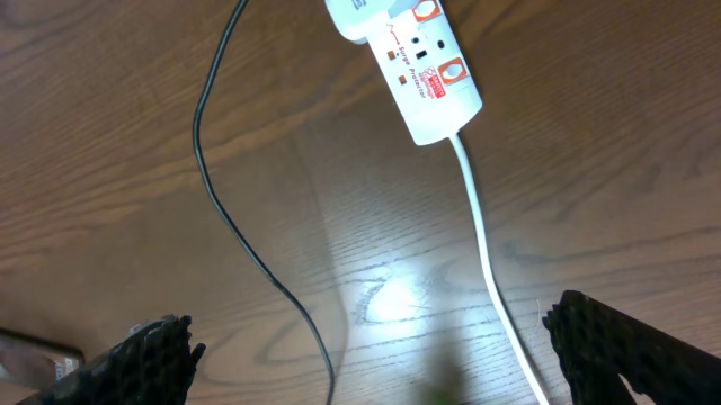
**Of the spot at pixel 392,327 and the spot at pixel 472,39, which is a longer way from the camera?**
The spot at pixel 392,327.

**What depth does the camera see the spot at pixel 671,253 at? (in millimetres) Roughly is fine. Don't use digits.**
Three hundred twenty-seven millimetres.

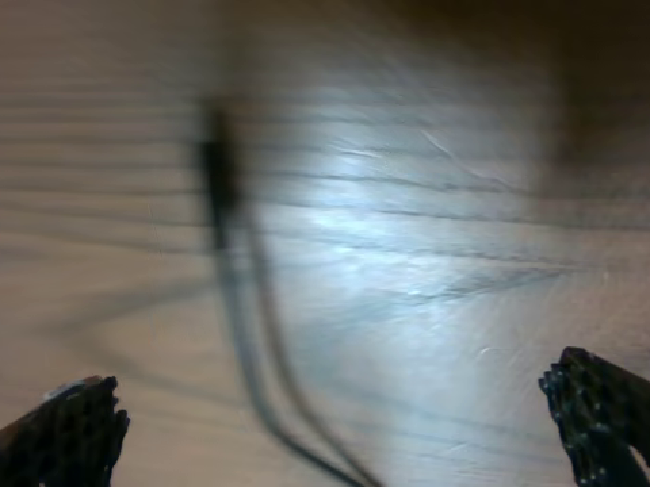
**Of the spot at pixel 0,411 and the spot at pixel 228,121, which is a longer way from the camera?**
The spot at pixel 0,411.

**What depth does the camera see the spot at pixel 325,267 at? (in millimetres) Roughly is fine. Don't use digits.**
One hundred thirty-two millimetres.

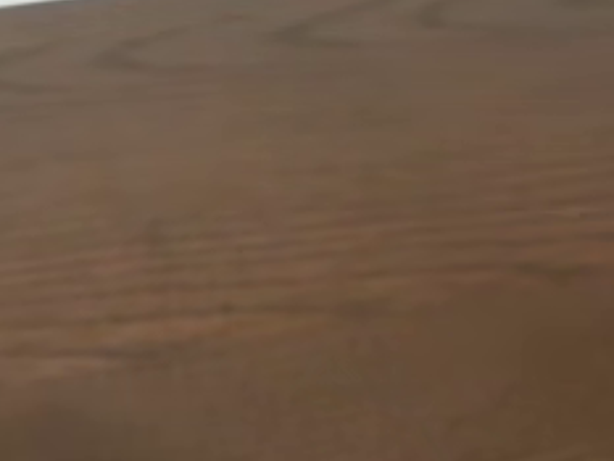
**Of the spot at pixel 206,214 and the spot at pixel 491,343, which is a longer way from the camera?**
The spot at pixel 206,214.

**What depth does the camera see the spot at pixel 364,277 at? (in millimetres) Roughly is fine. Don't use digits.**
Three hundred sixty-three millimetres.

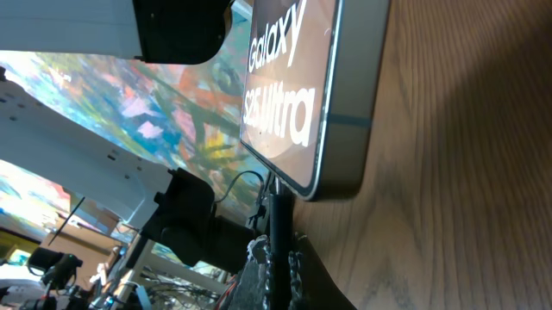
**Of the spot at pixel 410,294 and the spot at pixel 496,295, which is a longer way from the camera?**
The spot at pixel 410,294.

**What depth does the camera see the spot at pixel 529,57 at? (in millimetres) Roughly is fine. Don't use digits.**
Two hundred twenty millimetres.

